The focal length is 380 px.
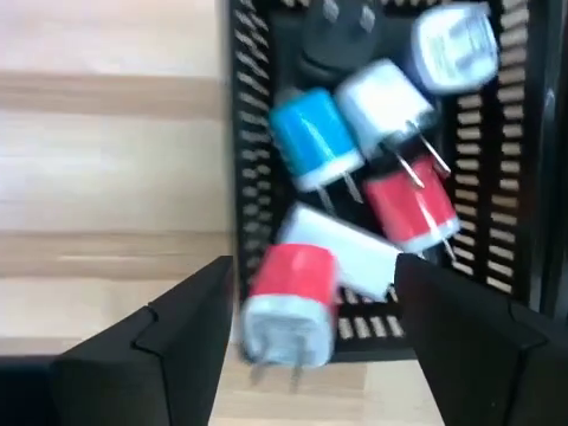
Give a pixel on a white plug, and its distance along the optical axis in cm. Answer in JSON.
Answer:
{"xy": [386, 101], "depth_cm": 14.8}

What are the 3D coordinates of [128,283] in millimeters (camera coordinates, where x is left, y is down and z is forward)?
(79, 36, 196)

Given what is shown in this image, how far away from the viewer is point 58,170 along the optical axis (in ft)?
0.612

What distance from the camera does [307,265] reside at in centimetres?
13.3

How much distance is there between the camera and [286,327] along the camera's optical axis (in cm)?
11.9

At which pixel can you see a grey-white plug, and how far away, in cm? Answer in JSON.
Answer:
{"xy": [456, 47], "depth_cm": 14.4}

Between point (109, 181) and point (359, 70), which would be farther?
point (109, 181)

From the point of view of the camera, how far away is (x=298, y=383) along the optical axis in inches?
8.12

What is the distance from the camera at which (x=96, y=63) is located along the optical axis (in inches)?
7.04

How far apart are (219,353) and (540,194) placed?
12.4 centimetres

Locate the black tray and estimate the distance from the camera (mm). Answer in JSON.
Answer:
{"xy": [504, 178], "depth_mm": 151}

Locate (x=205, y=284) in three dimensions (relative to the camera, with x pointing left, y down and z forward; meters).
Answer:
(0.017, 0.016, 0.086)

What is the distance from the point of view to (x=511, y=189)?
14.9 centimetres

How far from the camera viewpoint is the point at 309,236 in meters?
0.152

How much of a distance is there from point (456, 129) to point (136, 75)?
5.97 inches

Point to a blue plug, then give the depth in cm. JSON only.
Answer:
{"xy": [314, 135], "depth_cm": 15.4}

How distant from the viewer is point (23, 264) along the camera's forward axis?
19.4 cm

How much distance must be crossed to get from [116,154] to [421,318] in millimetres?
157

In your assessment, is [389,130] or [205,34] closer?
[389,130]

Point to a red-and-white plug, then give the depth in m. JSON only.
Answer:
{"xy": [296, 295], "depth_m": 0.122}

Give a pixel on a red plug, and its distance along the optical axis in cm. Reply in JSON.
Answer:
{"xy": [414, 207], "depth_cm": 16.0}

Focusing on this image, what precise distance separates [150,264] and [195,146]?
6.4 centimetres
